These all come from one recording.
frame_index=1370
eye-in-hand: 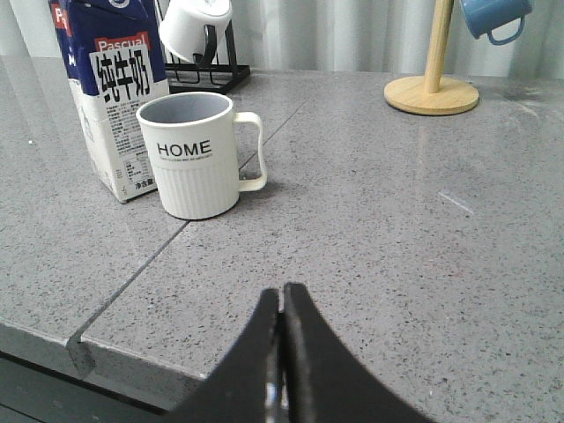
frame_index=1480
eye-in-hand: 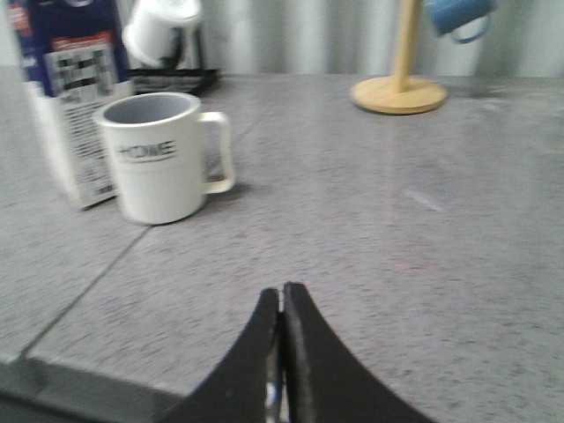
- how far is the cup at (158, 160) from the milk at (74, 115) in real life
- About 9.7 cm.
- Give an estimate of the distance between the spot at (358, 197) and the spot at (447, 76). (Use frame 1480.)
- About 41.1 cm.
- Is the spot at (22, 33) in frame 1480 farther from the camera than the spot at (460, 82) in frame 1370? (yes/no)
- No.
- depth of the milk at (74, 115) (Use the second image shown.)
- About 37.8 cm.
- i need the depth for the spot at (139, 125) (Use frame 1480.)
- About 32.7 cm.
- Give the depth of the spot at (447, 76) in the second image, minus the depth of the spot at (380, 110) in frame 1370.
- 10.4 cm.
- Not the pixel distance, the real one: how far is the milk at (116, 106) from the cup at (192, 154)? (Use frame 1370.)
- About 9.7 cm.
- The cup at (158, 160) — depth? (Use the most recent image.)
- About 34.6 cm.
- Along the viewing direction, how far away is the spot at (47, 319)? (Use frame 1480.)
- About 29.2 cm.
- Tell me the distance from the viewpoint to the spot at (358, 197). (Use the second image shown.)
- About 40.1 cm.
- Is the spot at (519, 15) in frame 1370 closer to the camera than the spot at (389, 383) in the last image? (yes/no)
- No.
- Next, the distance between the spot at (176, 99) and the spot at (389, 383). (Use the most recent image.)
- About 28.8 cm.
